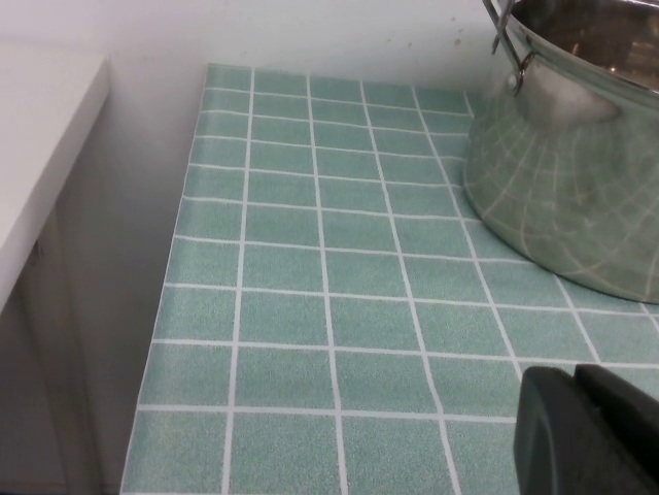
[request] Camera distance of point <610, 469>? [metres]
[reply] 0.077 metres.
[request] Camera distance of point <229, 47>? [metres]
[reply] 0.547 metres.
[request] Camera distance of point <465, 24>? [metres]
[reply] 0.556 metres.
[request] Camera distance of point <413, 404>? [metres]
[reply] 0.302 metres.
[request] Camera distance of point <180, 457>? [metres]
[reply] 0.265 metres.
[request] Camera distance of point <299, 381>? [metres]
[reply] 0.304 metres.
